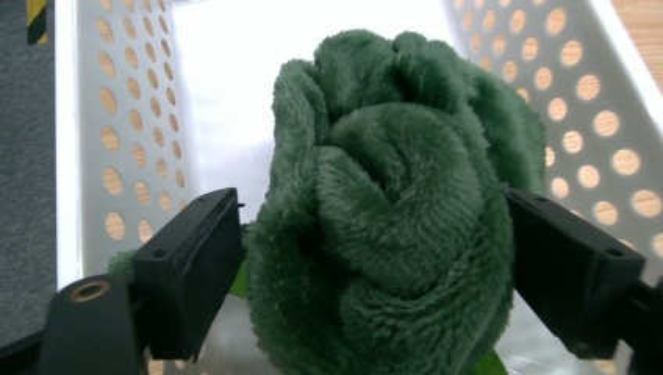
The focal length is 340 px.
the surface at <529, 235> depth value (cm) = 7.9
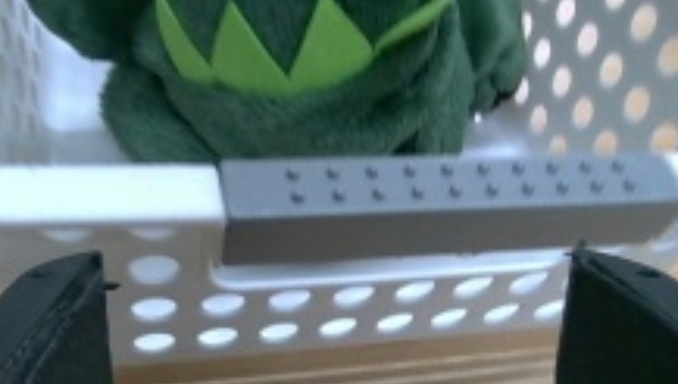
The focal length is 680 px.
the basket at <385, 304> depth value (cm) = 15.3
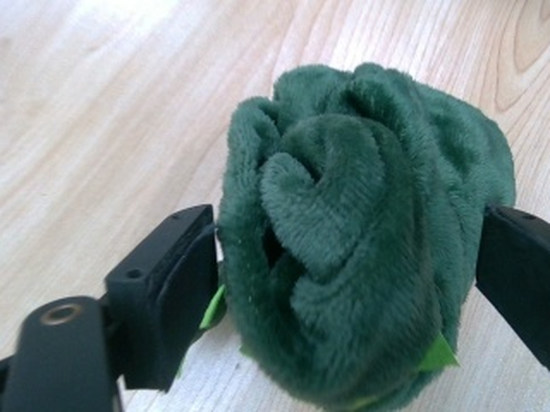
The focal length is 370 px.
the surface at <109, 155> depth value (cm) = 20.8
